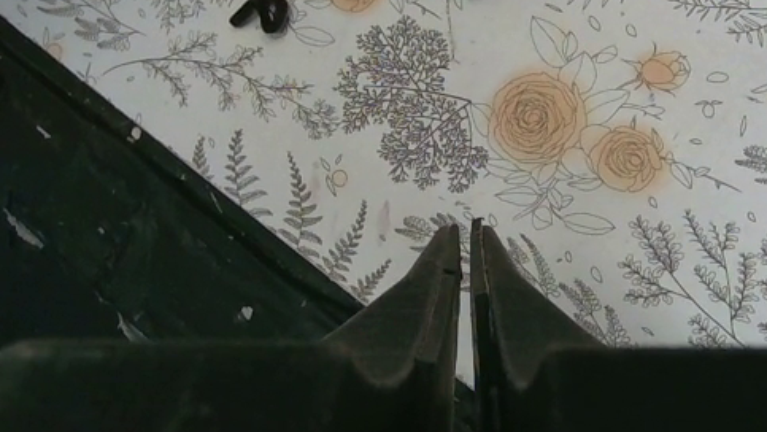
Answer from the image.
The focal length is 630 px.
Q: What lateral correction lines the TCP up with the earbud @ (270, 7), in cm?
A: left by 9.1
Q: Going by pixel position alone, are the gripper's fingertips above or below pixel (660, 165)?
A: below
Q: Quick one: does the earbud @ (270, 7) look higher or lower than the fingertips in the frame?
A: higher
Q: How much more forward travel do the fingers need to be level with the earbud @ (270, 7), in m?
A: 0.155
